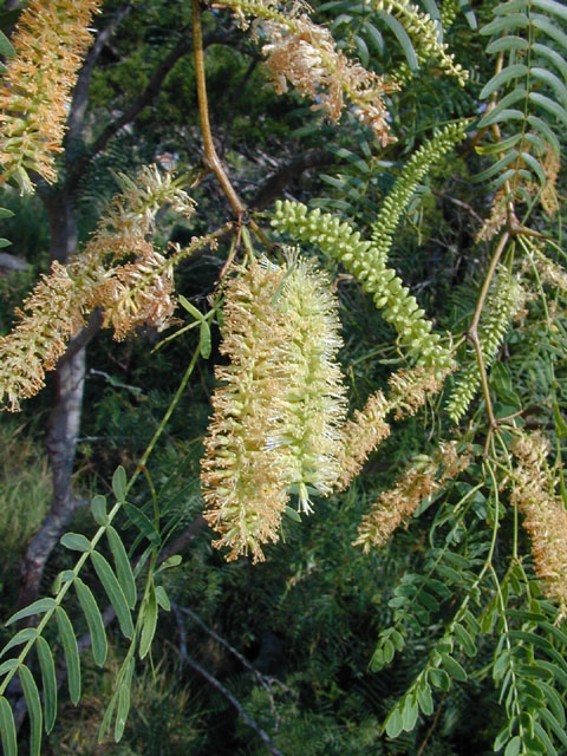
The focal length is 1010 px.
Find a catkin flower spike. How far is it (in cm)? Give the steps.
Position in the image: (246, 419)
Edge pixels: (239, 554), (253, 264)
Size in the image = √((253 - 239)² + (554 - 264)²) = 290 px
Actual size ≈ 7.5 cm
Distance = focal length × actual size / size in the image = 1010 × 7.5 / 290 = 26.1 cm
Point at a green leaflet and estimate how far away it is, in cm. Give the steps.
Position in the image: (47, 683)
Edge pixels: (44, 638), (50, 731)
Size in the image = √((50 - 44)² + (731 - 638)²) = 93 px
Actual size ≈ 2.4 cm
Distance = focal length × actual size / size in the image = 1010 × 2.4 / 93 = 26.1 cm
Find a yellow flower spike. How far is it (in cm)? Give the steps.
Position in the image: (274, 403)
Edge pixels: (253, 559), (293, 261)
Size in the image = √((293 - 253)² + (559 - 261)²) = 301 px
Actual size ≈ 7.9 cm
Distance = focal length × actual size / size in the image = 1010 × 7.9 / 301 = 26.5 cm
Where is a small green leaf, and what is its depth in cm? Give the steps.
Position in the image: (70, 653)
Edge pixels: (59, 606), (77, 703)
Size in the image = √((77 - 59)² + (703 - 606)²) = 99 px
Actual size ≈ 2.6 cm
Distance = focal length × actual size / size in the image = 1010 × 2.6 / 99 = 26.5 cm
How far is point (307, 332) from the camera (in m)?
0.273
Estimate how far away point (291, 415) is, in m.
0.269
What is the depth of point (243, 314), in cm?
26.4
